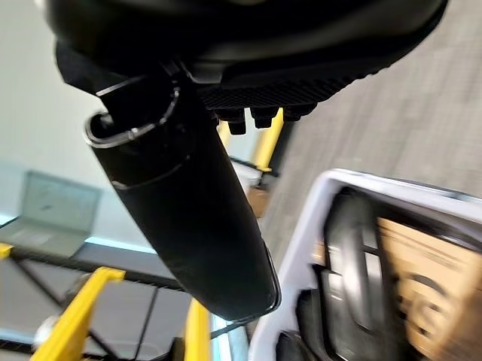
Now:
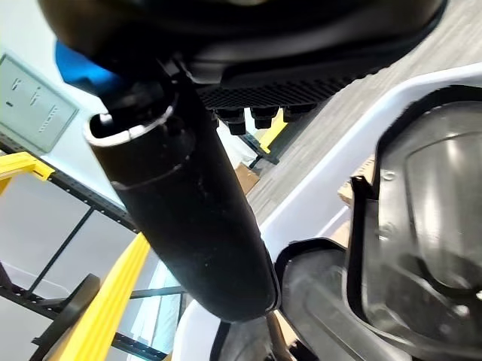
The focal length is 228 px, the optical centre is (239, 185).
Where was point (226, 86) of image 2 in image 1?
on the gripper
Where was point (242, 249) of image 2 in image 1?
on the gripper
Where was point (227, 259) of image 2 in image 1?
on the gripper
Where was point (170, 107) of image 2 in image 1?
on the gripper
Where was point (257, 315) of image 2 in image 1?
on the gripper
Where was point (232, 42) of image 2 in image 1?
on the gripper
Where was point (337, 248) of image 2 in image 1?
[323, 303]
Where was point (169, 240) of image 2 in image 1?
on the gripper
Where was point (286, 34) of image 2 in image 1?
on the gripper
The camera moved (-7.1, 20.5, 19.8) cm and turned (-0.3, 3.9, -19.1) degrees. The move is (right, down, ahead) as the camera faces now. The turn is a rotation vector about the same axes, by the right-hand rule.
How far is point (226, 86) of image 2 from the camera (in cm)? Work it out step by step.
Same point in image 1: it moves with the camera, so can't triangulate
Estimated depth ≈ 6.1 cm
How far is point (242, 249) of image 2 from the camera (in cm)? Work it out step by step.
Same point in image 1: it moves with the camera, so can't triangulate
Estimated depth ≈ 7.2 cm
